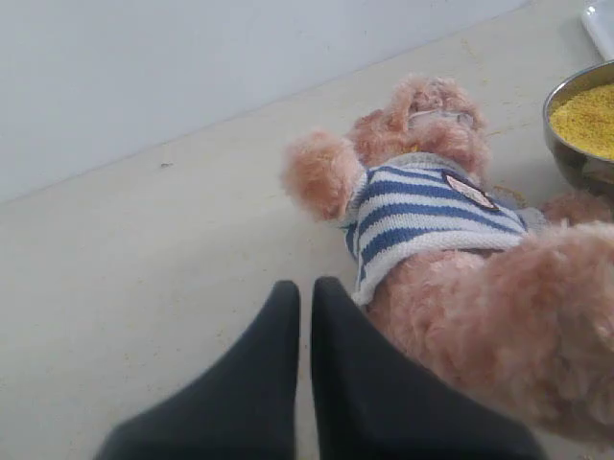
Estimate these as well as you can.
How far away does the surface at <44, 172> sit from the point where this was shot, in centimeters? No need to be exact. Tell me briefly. The surface at <44, 172> is at a depth of 70 cm.
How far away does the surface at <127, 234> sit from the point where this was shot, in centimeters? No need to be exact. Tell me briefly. The surface at <127, 234> is at a depth of 53 cm.
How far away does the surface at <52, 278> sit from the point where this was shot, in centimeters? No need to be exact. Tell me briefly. The surface at <52, 278> is at a depth of 51 cm.
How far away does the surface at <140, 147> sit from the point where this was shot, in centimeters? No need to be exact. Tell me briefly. The surface at <140, 147> is at a depth of 70 cm.
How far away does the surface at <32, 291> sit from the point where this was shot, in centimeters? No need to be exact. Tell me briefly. The surface at <32, 291> is at a depth of 50 cm.
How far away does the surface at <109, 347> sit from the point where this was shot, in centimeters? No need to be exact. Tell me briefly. The surface at <109, 347> is at a depth of 39 cm.
